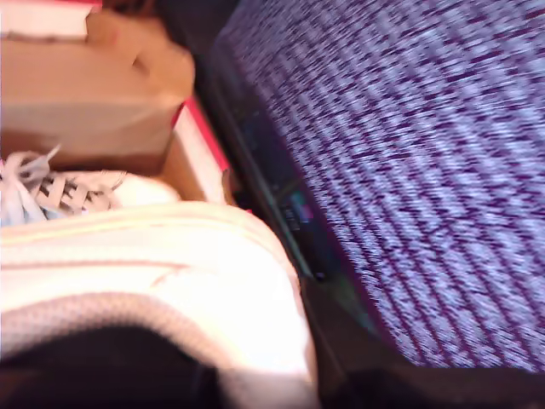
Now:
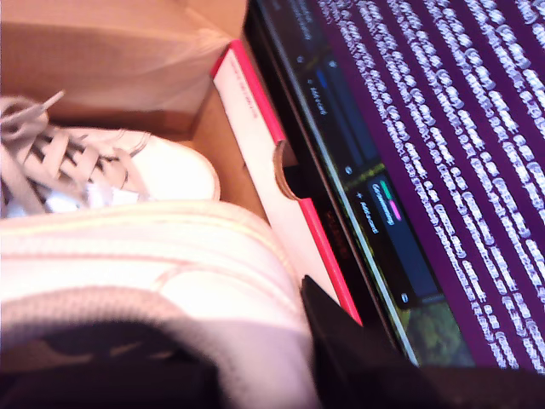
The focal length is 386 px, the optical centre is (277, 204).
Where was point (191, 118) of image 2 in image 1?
[158, 158]
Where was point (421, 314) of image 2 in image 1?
[332, 285]
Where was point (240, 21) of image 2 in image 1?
[190, 85]
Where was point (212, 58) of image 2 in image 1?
[171, 112]
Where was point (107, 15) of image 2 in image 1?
[89, 89]
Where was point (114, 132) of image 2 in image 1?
[98, 173]
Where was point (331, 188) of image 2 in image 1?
[265, 201]
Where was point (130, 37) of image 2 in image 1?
[108, 103]
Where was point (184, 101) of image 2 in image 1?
[151, 146]
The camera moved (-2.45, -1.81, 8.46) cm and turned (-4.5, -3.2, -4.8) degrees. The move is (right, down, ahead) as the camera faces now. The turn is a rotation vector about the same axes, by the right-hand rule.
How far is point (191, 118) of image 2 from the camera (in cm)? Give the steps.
In image 1: (158, 158)
Lens distortion: small
Corrected for the turn = (158, 158) rotated by (4.5, 3.2, 4.8) degrees = (185, 119)
Parallax in x = 185 - 191 = -6 px, too small to triangulate
Depth by eye ≈ 32.5 cm
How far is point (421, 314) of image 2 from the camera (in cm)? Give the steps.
In image 1: (332, 285)
Lens distortion: small
Corrected for the turn = (332, 285) rotated by (4.5, 3.2, 4.8) degrees = (348, 260)
Parallax in x = 348 - 421 = -73 px
Pixels from centre = 348 - 277 = 71 px
Depth = (focal length * move right - pixels from centre * move ahead) / parallax = (386 * (-2.45) - 71 * 8.46) / (-73) = (-945.7 - 600.66) / (-73) = -1546.36 / (-73) = 21.2 cm
